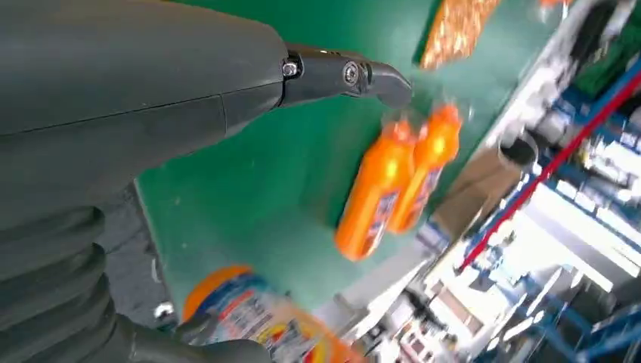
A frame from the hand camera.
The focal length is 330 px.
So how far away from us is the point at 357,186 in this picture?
Approximately 48.3 cm.
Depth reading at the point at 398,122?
Looks like 42.9 cm.
